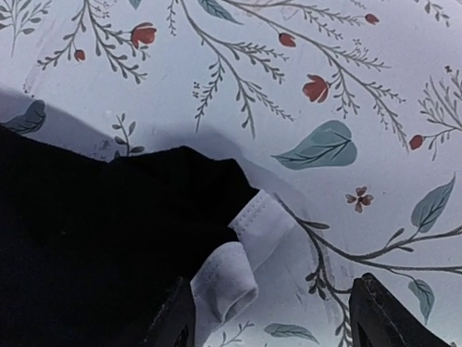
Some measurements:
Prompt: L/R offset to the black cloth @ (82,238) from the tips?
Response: From here, 7.3 centimetres to the left.

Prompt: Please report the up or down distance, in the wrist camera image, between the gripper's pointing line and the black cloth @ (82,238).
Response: Go 0.5 centimetres up.

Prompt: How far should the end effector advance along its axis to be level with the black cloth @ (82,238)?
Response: Estimated 1.3 centimetres.

